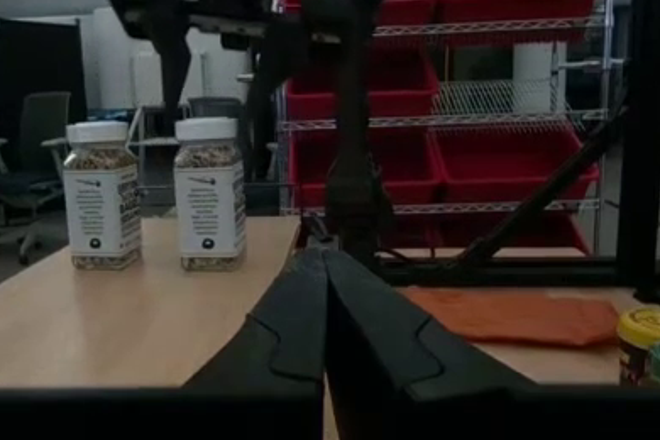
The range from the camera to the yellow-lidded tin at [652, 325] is 36.1 centimeters.
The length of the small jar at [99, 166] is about 10.6 centimeters.
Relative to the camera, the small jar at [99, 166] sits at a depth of 39.0 centimeters.
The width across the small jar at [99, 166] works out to 5.0 centimeters.
